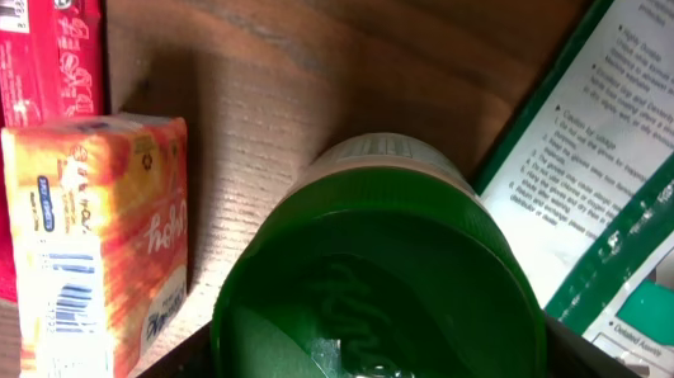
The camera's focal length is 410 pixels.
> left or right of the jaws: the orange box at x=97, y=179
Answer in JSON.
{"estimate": "left"}
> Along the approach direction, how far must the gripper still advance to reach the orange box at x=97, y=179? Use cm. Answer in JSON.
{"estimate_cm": 2.1}
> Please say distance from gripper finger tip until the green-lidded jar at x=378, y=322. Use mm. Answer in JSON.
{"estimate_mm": 19}
